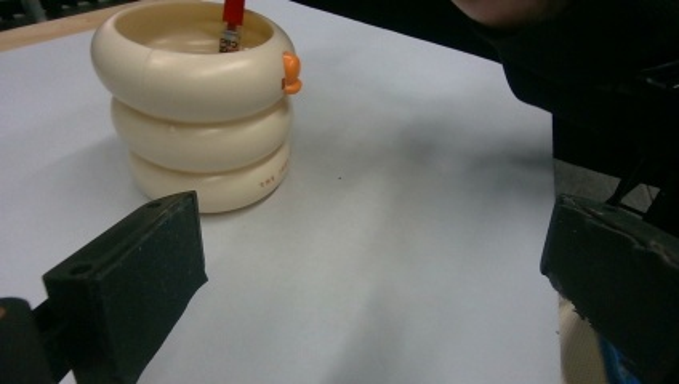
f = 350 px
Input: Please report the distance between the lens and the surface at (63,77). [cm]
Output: Around 30.8 centimeters.
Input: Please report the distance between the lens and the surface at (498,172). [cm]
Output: Around 29.9 centimeters.
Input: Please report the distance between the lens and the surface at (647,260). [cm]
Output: Around 6.2 centimeters.
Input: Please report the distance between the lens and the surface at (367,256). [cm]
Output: Around 21.2 centimeters.
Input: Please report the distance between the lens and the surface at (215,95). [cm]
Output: Around 16.0 centimeters.
